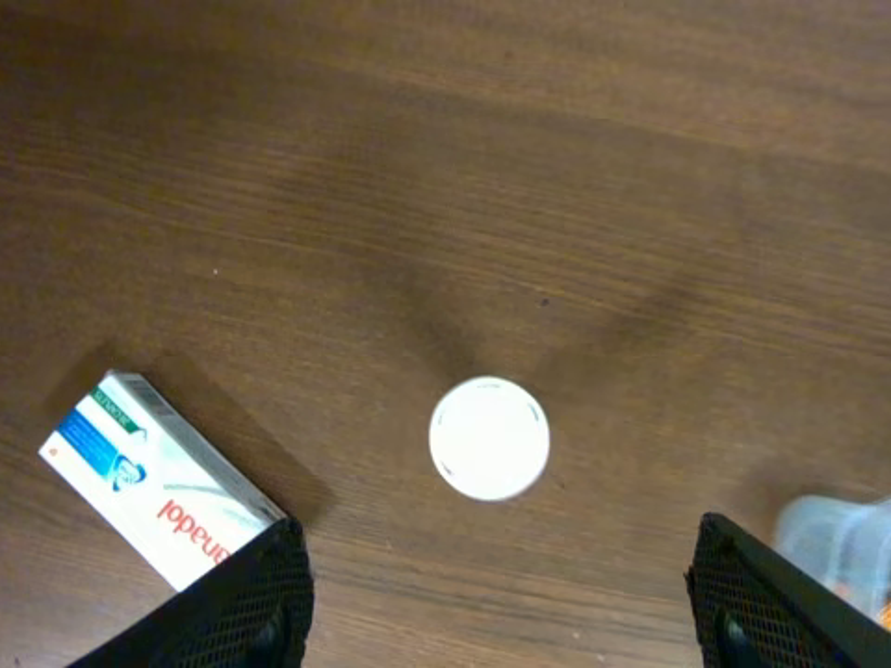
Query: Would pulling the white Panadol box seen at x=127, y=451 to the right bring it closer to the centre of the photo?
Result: yes
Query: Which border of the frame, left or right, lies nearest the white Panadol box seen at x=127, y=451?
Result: left
